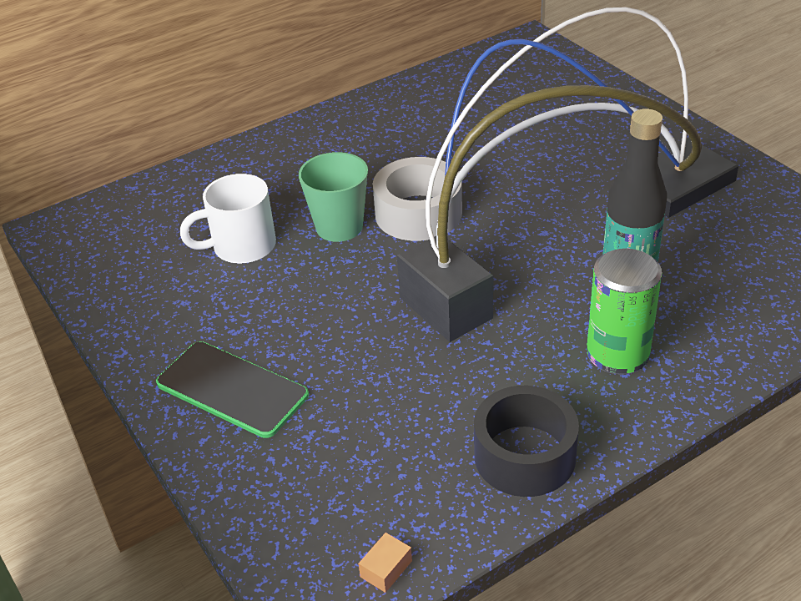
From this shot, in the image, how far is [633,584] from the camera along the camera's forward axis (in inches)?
68.29

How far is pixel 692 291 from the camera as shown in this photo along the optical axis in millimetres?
1202

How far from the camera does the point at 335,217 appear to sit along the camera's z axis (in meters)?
1.270

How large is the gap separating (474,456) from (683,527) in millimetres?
905

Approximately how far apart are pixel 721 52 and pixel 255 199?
207.2 centimetres

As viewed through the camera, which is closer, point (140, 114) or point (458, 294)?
point (458, 294)

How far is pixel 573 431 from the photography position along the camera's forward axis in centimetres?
99.6

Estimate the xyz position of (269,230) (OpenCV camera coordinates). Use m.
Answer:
(-0.157, -0.084, 1.280)

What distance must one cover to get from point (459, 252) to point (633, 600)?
0.823 metres

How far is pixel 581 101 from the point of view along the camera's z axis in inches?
59.46

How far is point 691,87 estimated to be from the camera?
9.361 ft

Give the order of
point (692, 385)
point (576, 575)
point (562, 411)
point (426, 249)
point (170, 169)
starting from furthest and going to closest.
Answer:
point (576, 575), point (170, 169), point (426, 249), point (692, 385), point (562, 411)

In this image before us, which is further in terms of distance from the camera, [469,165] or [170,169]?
[170,169]

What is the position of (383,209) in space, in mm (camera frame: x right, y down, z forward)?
(-21, -110, 1288)

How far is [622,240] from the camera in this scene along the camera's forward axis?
1.125m

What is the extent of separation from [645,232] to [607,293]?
0.352 ft

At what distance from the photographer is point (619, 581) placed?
5.710 ft
